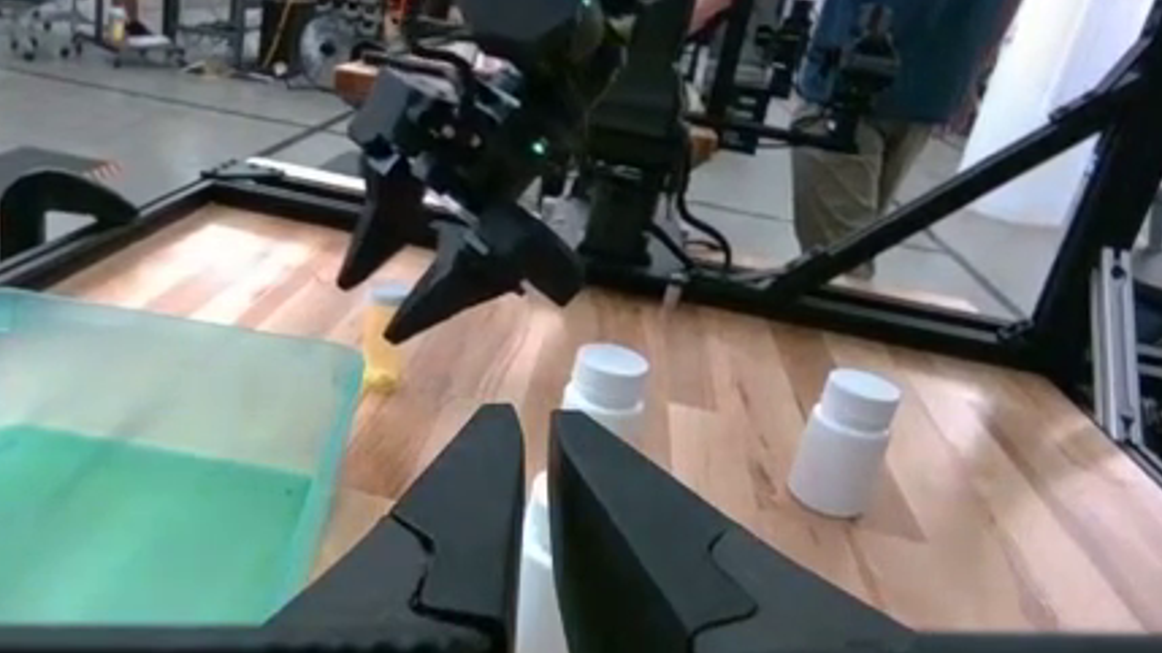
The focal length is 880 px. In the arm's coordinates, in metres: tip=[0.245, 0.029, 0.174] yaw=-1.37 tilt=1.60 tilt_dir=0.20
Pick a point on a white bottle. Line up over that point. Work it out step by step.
White bottle: at (843, 448)
Where the gripper would land: below the image
Error right in the image ≈ 0.208 m
Error up in the image ≈ 0.312 m
Image right, in the arm's axes = (cos(yaw), sin(yaw)) = (cos(-1.37), sin(-1.37)) = (0.199, -0.980)
Image up, in the arm's axes = (-sin(yaw), cos(yaw)) = (0.980, 0.199)
Move = error right · image right + error up · image up = 0.208 · (0.199, -0.980) + 0.312 · (0.980, 0.199) = (0.347, -0.142) m
New position = tip + move = (0.245, 0.029) + (0.347, -0.142) = (0.592, -0.113) m
Length of the move = √(0.347² + (-0.142)²) = 0.375 m
Lined up before the move (within 0.02 m)? 0.375 ≥ 0.02, so no
